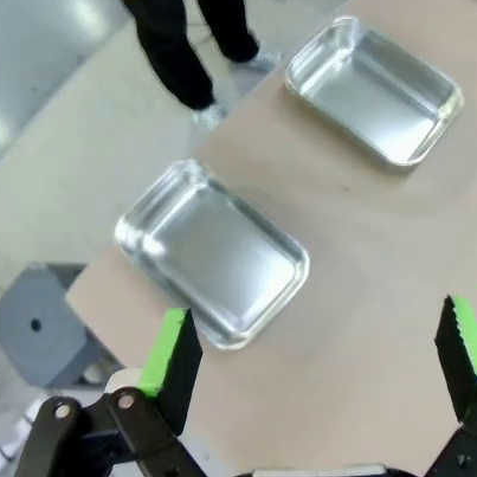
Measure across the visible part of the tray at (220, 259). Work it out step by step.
Physical span ≈ 18.9 cm
Edges: (150, 189), (275, 314)
Span in pixels = √((275 - 150)² + (314 - 189)²) = 177 px
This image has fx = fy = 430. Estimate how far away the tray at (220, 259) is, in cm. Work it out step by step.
Distance = focal length × physical span / span in pixels = 430 × 18.9 / 177 = 45.9 cm
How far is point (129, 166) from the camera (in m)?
1.53
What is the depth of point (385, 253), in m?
0.46
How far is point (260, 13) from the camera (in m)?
1.66
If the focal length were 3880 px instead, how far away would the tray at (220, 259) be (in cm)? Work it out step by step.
Distance = focal length × physical span / span in pixels = 3880 × 18.9 / 177 = 414.3 cm
